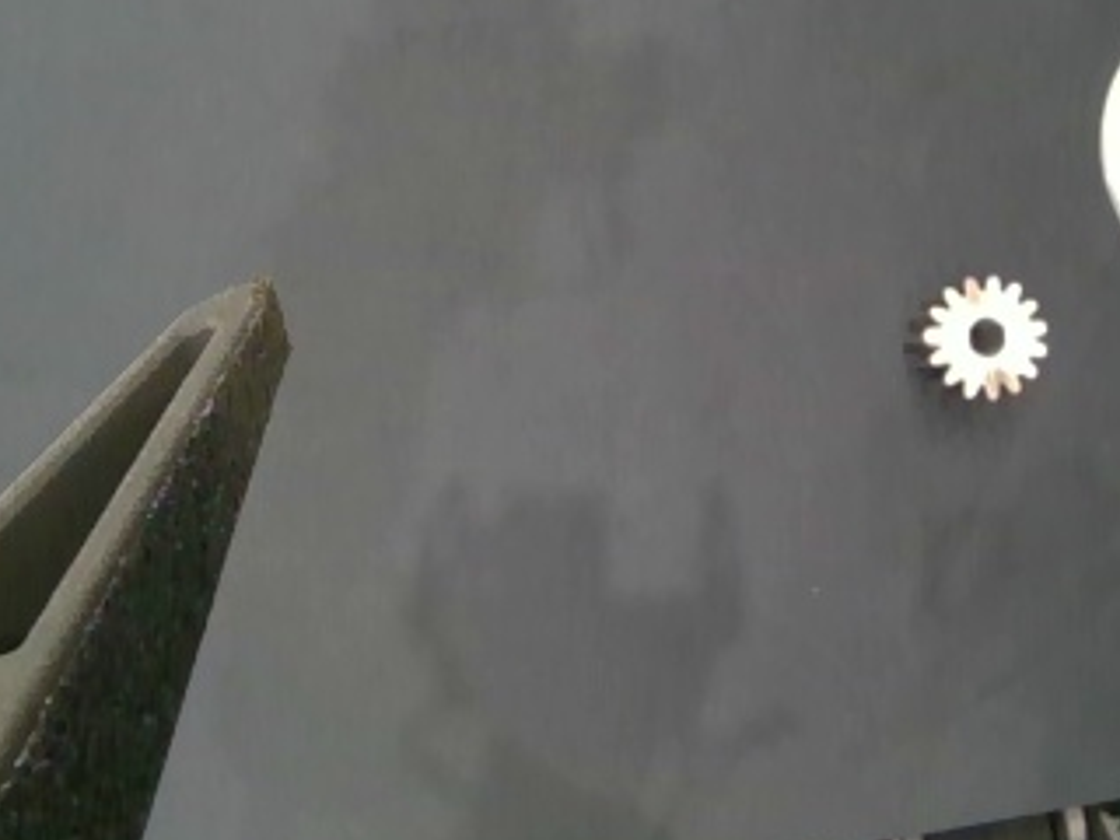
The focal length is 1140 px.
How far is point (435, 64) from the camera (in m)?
0.483
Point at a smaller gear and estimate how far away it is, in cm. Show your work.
Pixel: (988, 330)
Opposite edges: (922, 339), (1044, 339)
Apparent span = 1044 - 922 = 122 px
True span ≈ 5.0 cm
Depth = focal length · true span / apparent span = 1140 · 5.0 / 122 = 46.7 cm
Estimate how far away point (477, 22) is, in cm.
48.6
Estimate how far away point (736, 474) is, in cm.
48.0
